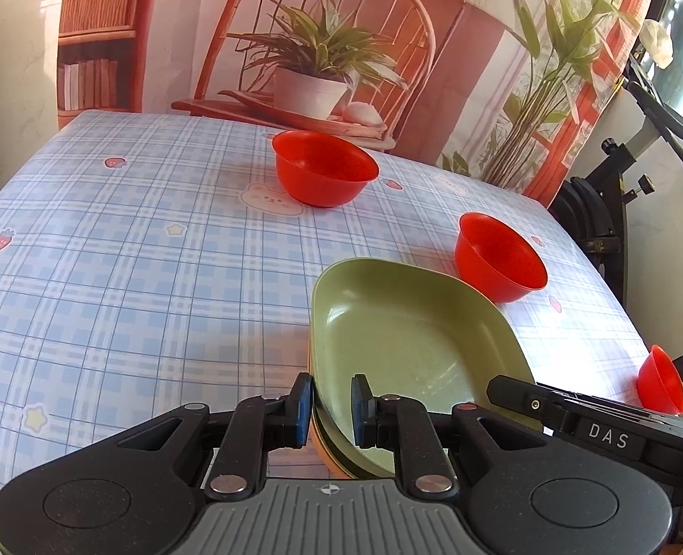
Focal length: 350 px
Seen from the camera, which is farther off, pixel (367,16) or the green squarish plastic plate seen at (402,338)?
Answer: Pixel (367,16)
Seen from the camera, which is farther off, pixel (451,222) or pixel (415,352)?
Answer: Pixel (451,222)
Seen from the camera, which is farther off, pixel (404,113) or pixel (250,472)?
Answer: Pixel (404,113)
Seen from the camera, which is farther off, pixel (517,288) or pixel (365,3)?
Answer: Pixel (365,3)
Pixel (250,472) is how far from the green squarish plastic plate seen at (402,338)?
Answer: 15.9 centimetres
